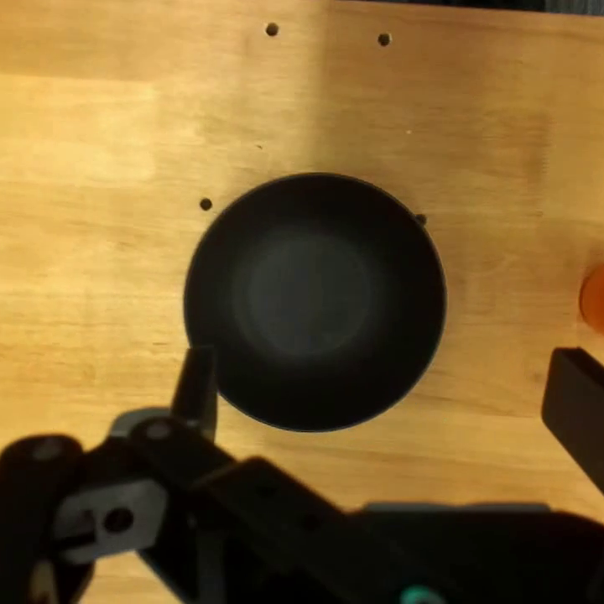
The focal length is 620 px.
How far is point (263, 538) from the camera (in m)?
0.082
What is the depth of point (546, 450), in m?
0.483
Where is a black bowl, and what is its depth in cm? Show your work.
Pixel: (318, 283)
Endpoints: (249, 192), (383, 410)
Apparent size = sqrt((383 - 249)**2 + (410 - 192)**2) = 256 px
Actual size ~ 17.2 cm
Distance = focal length * actual size / apparent size = 620 * 17.2 / 256 = 41.7 cm
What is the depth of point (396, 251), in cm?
42.9
